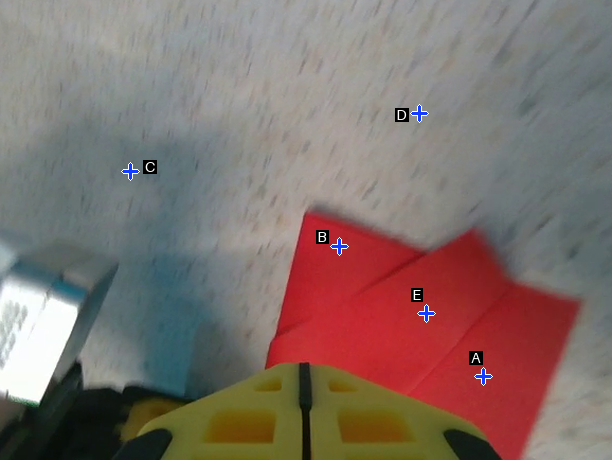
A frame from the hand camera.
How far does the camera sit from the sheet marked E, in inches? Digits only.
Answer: 5.4
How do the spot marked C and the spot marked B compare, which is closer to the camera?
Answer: spot marked B
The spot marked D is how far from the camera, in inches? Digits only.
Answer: 5.5
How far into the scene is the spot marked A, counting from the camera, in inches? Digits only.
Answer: 5.0
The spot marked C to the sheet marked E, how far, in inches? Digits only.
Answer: 7.1
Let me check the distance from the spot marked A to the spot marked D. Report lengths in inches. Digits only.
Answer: 3.4
